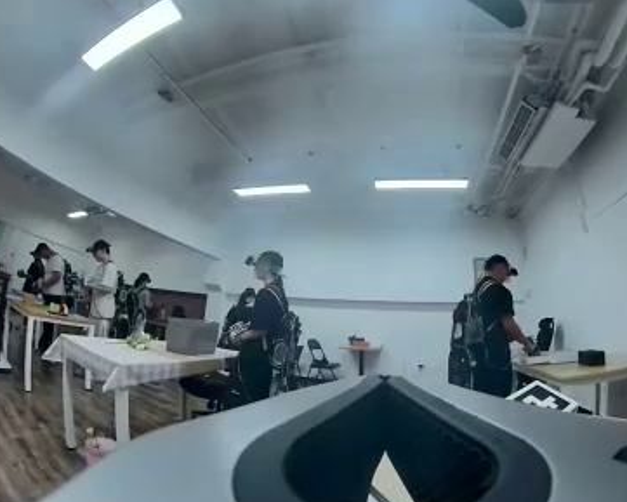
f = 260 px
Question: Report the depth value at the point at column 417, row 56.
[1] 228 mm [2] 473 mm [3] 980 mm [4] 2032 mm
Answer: 4

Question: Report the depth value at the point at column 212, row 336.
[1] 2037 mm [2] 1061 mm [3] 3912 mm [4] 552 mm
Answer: 1

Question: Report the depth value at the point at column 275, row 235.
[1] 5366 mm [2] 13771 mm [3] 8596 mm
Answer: 1

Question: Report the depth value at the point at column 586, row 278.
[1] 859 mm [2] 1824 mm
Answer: 2

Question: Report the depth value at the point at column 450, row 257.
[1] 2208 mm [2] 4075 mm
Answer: 2

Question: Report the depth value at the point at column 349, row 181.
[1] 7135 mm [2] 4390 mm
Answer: 2

